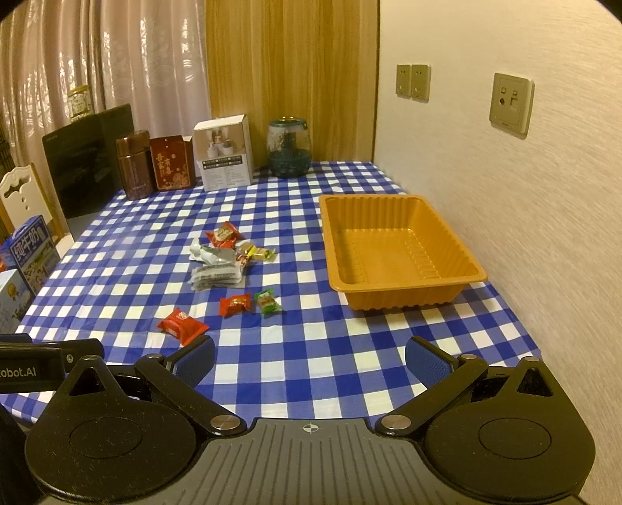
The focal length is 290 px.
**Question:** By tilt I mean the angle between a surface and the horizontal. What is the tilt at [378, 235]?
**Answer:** approx. 2°

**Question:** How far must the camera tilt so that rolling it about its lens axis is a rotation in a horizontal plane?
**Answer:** approx. 55°

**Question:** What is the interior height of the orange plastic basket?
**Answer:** approx. 63 mm

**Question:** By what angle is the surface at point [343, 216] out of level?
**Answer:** approx. 75°

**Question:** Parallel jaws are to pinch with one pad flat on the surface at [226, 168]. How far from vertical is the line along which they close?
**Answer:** approx. 89°

